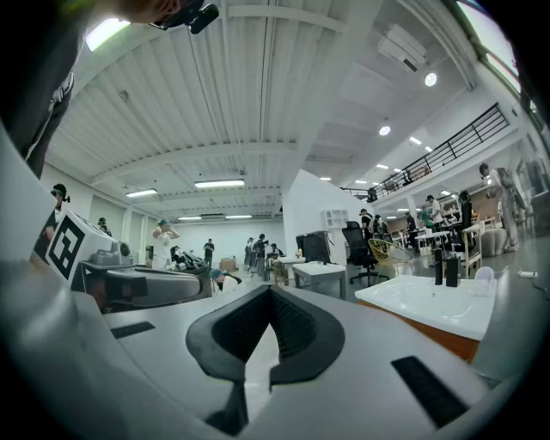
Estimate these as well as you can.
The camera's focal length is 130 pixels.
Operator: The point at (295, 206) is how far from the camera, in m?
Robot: Roughly 4.054 meters
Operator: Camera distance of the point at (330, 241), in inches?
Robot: Roughly 119.7 inches
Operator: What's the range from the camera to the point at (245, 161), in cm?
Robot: Roughly 258.1 centimeters
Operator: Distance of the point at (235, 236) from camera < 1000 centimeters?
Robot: Yes
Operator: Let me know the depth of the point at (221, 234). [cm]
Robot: Roughly 555.5 centimeters
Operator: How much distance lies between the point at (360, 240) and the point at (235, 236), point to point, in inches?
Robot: Roughly 188.2 inches
